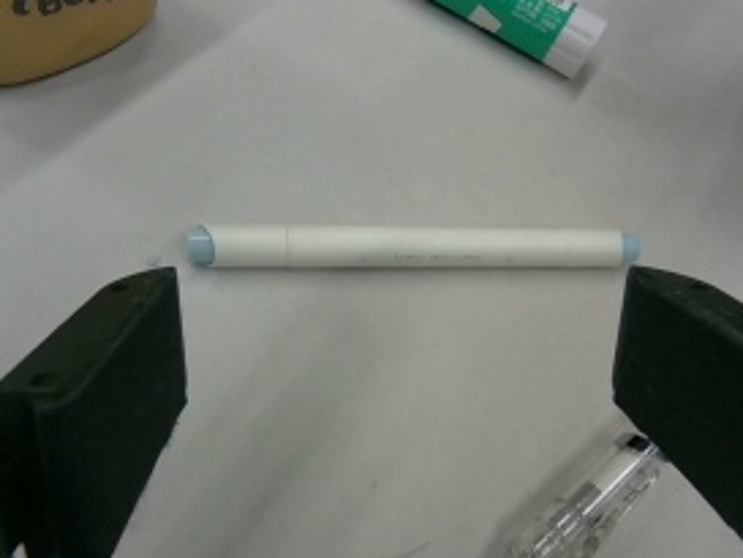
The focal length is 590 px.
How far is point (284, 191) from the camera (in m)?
0.191
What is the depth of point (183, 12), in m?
0.221
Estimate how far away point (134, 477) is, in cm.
7.8
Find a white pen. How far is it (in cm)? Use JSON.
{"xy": [227, 246], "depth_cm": 16.6}
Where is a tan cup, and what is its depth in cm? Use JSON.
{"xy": [12, 4], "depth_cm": 16.2}
